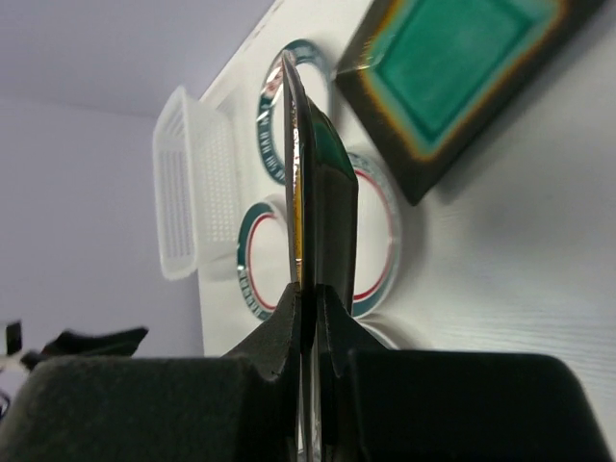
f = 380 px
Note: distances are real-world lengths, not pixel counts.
Going straight from point column 542, row 154 to point column 592, row 208 covers 52 millimeters.
Going straight from point column 278, row 285 to point column 565, row 44 covers 467 millimeters.
Going straight from point column 203, row 74 to point column 465, row 224 covers 674 millimeters.
For point column 203, row 74 versus point column 278, row 285, the deeper object is point column 203, row 74.
The distance between the lens and point column 592, row 208 is 254 millimeters.
The camera sees point column 542, row 154 at a depth of 279 millimeters.
From the viewpoint of this photo, point column 187, row 40 is 678 millimeters away.
From where the picture was taken, point column 565, row 44 is about 262 millimeters away.
